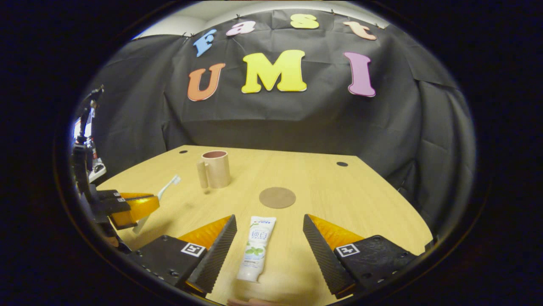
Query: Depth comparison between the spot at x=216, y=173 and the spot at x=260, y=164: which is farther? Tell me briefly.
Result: The spot at x=260, y=164 lies farther out.
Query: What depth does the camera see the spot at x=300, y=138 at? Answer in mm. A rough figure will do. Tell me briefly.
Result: Looks like 677 mm.
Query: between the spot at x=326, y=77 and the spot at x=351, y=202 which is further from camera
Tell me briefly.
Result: That would be the spot at x=326, y=77.
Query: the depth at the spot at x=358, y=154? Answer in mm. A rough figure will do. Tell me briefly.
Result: 617 mm, roughly.
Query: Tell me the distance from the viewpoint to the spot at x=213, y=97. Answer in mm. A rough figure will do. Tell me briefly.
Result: 708 mm.
